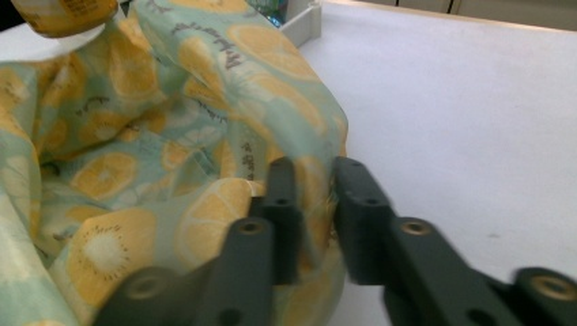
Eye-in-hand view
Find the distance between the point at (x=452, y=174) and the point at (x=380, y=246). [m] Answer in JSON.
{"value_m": 0.162}
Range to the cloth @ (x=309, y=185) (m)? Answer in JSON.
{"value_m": 0.092}
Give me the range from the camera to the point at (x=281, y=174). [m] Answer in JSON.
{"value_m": 0.088}
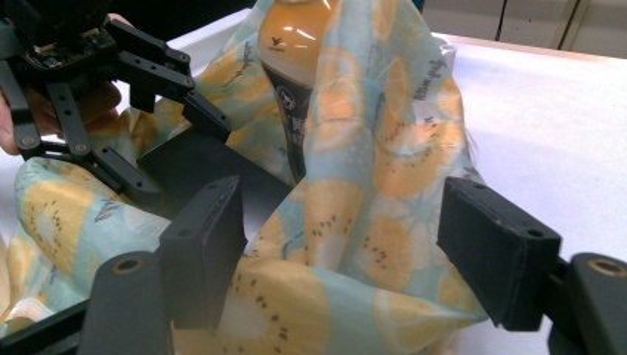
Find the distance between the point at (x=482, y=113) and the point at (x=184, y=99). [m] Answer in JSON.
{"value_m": 0.263}
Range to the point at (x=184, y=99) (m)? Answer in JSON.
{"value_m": 0.222}
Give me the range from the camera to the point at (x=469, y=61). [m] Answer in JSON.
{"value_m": 0.380}
